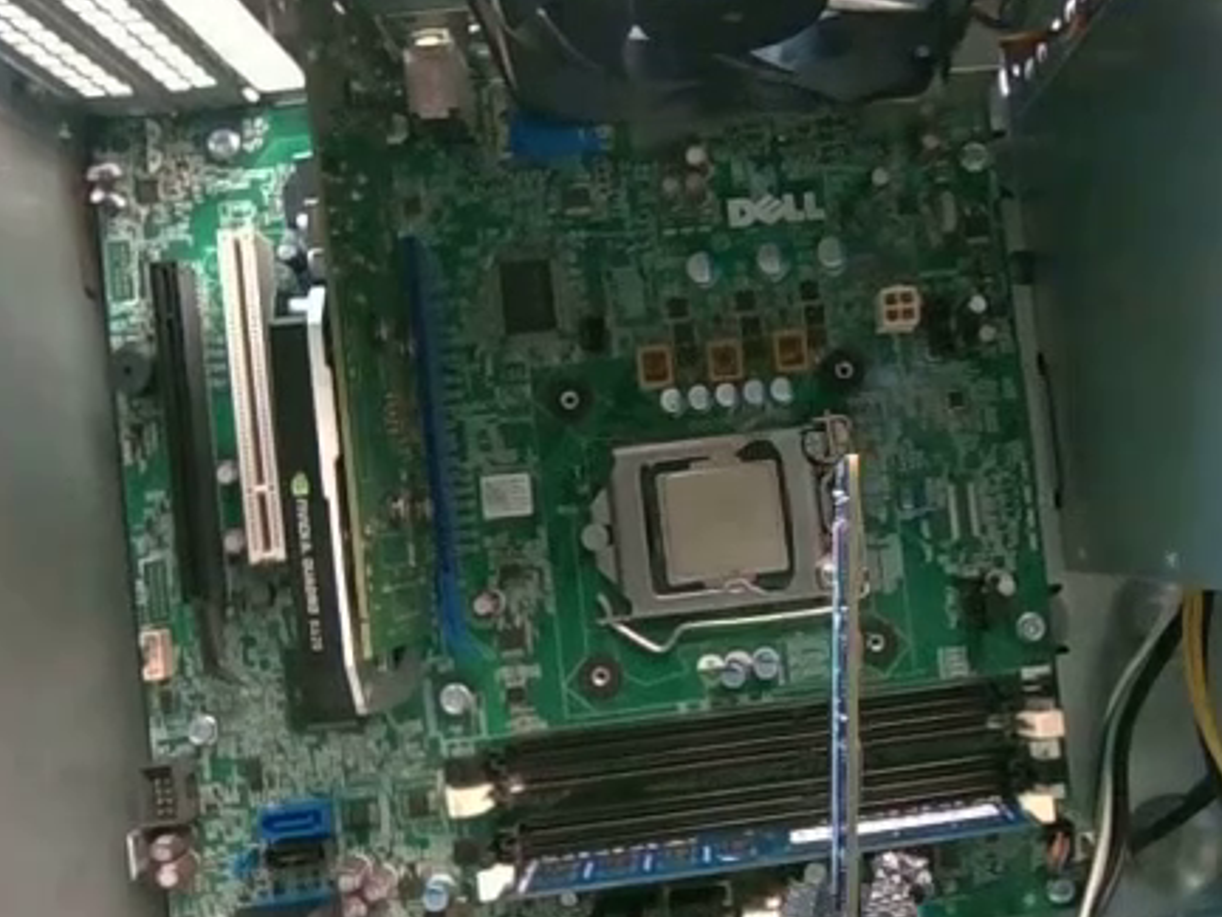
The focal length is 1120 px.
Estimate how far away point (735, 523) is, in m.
0.300
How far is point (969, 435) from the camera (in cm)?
31.2
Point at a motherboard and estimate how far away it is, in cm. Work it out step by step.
Position in the image: (495, 393)
Opposite edges: (132, 549), (1031, 461)
Size in pixels = √((1031 - 132)² + (549 - 461)²) = 903 px
Real size ≈ 24.3 cm
Depth = focal length · real size / size in pixels = 1120 · 24.3 / 903 = 30.1 cm
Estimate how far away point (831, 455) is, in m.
0.304
